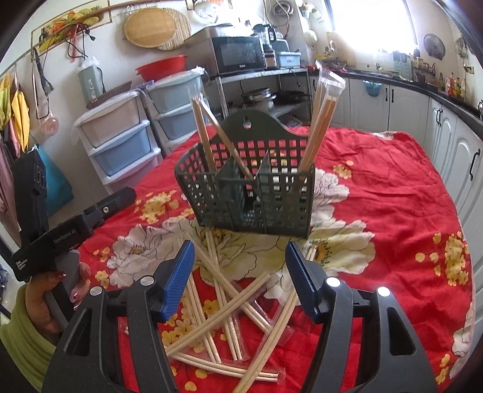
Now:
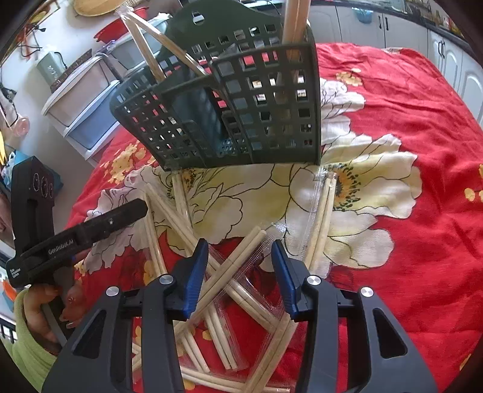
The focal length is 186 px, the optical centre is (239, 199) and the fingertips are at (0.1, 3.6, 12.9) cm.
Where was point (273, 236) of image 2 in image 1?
[274, 279]
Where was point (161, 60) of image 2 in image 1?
[213, 144]
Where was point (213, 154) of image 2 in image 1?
[239, 223]
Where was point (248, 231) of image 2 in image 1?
[259, 274]
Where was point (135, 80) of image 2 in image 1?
[191, 153]
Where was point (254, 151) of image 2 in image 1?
[268, 226]
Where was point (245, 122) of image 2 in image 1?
[266, 209]
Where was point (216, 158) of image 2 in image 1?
[241, 225]
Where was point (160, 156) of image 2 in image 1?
[199, 215]
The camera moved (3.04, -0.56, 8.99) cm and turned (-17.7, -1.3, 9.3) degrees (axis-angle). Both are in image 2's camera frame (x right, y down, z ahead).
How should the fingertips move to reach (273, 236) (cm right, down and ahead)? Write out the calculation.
In image 1: (274, 279)
Lens distortion: too large to triangulate
Estimated depth ≈ 12.9 cm
Right of the camera = (x - centre x) * depth / focal length = (273 - 239) * 12.9 / 186 = 2.4 cm
Down from the camera = (y - centre y) * depth / focal length = (236 - 199) * 12.9 / 186 = 2.6 cm
From the fingertips = (right, down, depth) - fingertips = (2.4, 2.6, 12.9) - (0.1, 3.6, 12.9) = (2.3, -1.0, 0.0) cm
Would closing now pinch that exact spot? maybe
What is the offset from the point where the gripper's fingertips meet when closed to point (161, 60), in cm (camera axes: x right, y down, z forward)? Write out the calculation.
In image 1: (213, 144)
Lens distortion: too large to triangulate
Estimated depth ≈ 14.7 cm
Right of the camera ≈ -8.5 cm
Down from the camera ≈ -15.0 cm
From the fingertips = (right, down, depth) - fingertips = (-8.5, -15.0, 14.7) - (0.1, 3.6, 12.9) = (-8.6, -18.6, 1.8) cm
Would closing now pinch that exact spot? no
